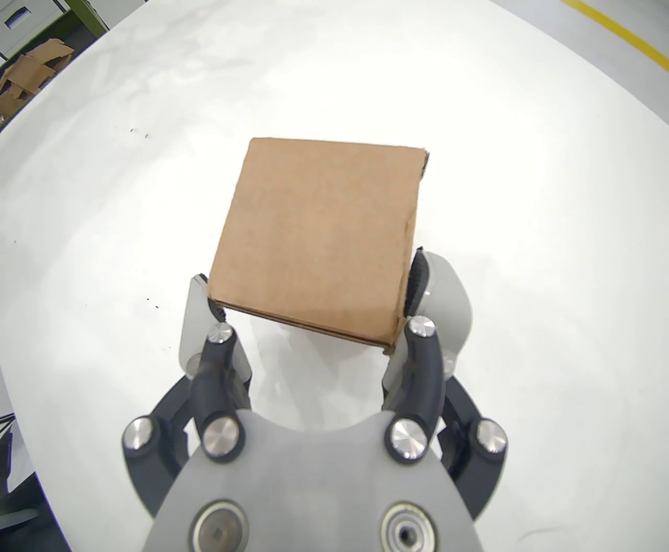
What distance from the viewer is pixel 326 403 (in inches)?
6.26

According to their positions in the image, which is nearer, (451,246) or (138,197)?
(451,246)

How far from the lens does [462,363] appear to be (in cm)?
15.2

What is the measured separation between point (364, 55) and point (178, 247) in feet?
0.772

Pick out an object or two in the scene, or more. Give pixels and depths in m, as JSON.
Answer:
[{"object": "carton", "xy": [321, 230], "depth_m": 0.096}]

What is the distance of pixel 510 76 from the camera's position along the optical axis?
0.628 feet

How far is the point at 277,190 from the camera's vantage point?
104mm

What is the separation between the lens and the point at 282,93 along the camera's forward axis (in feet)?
0.723

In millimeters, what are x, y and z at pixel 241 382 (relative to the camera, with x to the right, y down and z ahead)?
(-28, 40, 82)

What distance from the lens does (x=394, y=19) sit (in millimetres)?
223

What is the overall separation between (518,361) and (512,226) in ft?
0.296

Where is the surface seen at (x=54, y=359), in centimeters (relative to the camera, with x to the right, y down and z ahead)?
(-23.0, 8.2, 19.6)

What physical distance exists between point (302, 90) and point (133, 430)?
25.5cm

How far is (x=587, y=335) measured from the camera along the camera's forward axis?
0.470ft

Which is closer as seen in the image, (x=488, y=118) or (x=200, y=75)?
(x=488, y=118)

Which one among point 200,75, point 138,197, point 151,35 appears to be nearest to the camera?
point 138,197

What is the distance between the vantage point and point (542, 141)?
0.175 m

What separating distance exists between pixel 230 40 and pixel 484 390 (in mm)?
382
